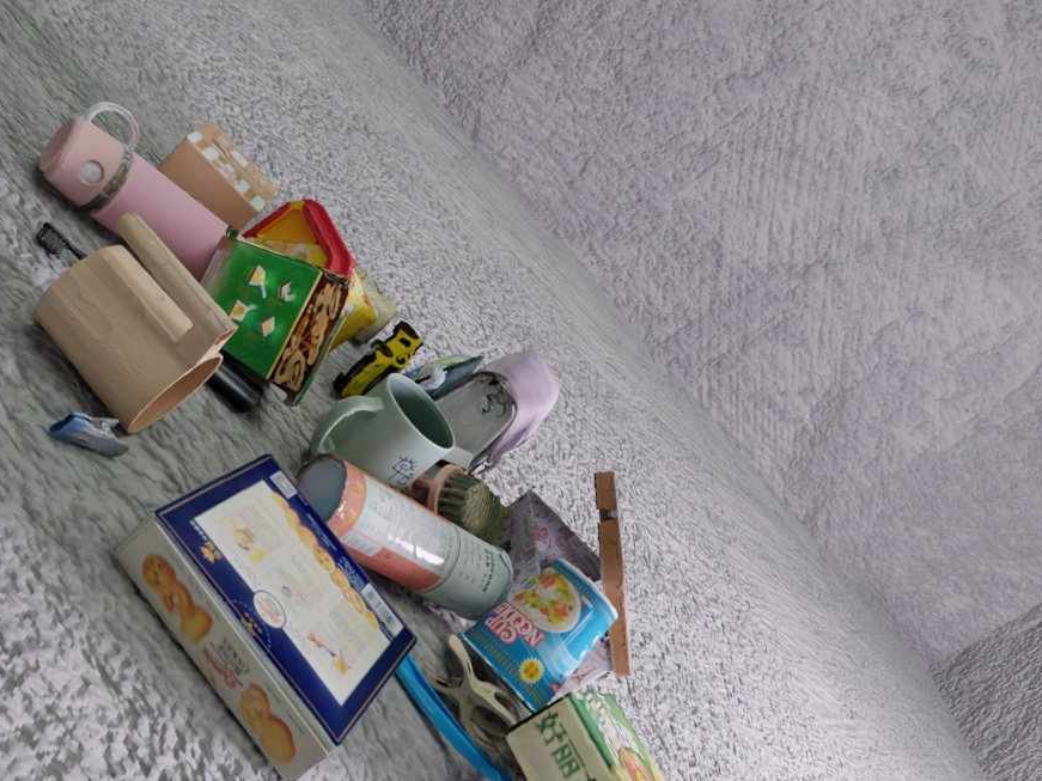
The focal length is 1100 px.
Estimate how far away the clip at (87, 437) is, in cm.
70.7
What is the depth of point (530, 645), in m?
0.87
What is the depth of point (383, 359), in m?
1.10
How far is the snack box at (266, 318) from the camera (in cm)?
91.7
